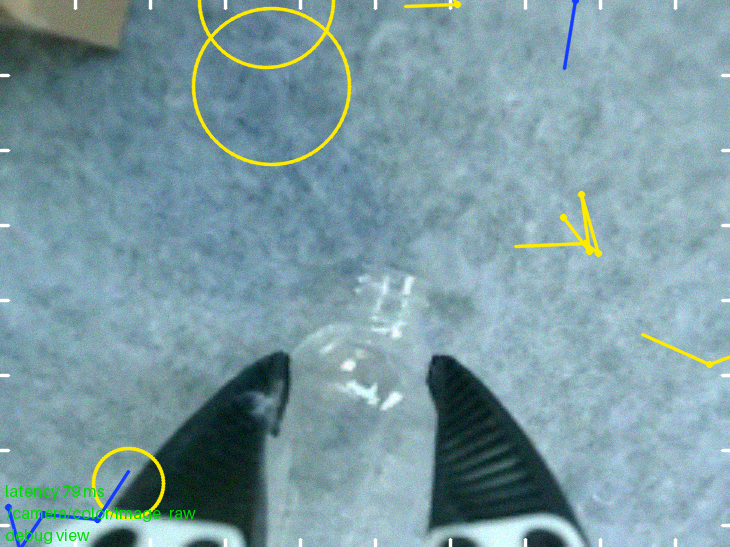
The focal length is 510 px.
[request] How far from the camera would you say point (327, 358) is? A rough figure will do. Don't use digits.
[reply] thirteen centimetres
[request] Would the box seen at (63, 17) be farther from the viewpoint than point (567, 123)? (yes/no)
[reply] no
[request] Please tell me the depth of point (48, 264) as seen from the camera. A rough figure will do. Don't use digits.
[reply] thirteen centimetres
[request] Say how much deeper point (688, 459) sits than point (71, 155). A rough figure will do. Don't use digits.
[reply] four centimetres
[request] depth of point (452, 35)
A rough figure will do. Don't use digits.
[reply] twelve centimetres
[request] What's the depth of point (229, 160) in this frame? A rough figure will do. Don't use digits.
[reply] twelve centimetres
